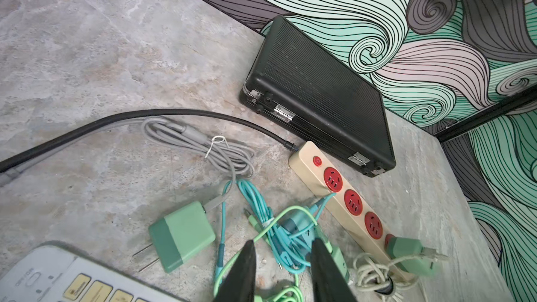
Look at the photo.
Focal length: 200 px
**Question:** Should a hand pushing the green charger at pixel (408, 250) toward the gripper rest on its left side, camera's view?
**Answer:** No

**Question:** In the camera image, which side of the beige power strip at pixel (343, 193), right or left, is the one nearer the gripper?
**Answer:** Left

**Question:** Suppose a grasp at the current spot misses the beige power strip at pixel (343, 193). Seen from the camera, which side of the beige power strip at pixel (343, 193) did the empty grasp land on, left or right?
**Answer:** Left

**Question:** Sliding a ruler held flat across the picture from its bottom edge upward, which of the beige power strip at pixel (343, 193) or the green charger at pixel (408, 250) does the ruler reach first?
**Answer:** The green charger

